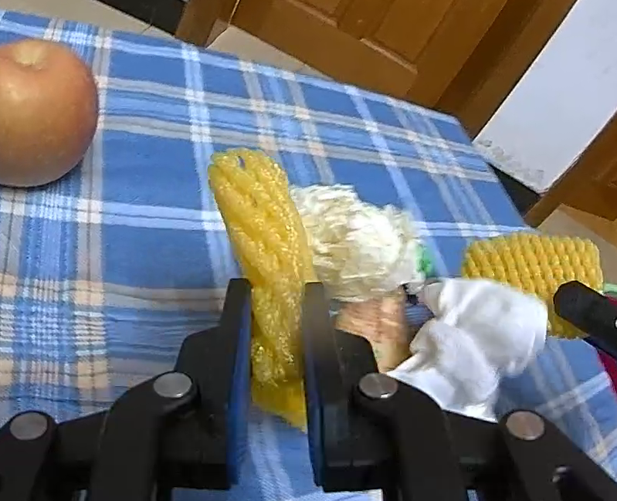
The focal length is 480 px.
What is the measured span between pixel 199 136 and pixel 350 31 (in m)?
1.365

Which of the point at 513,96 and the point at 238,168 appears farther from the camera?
the point at 513,96

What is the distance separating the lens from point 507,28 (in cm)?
121.6

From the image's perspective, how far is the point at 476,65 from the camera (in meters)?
1.354

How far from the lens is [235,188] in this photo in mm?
130

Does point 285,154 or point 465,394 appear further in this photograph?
point 285,154

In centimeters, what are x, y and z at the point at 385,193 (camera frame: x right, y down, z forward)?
(5.4, -3.9, 32.8)

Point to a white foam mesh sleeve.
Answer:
(358, 234)

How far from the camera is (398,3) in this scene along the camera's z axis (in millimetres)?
1352

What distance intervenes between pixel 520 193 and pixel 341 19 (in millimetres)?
850

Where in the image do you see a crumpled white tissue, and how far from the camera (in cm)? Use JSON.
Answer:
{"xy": [474, 342], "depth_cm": 18.6}

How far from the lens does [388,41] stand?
1449 millimetres

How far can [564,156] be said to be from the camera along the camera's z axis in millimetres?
1391

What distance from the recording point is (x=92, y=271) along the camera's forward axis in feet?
0.627

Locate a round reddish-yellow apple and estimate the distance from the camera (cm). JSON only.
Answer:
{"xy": [26, 114], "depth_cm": 15.9}

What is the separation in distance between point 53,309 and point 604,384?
0.373 meters

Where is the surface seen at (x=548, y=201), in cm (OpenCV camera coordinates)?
(84.3, -14.5, 151.1)

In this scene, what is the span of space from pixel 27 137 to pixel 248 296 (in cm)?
12.3

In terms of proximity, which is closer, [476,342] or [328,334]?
[328,334]

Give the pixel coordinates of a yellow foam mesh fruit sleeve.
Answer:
(262, 249)

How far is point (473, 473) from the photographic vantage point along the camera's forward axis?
71mm
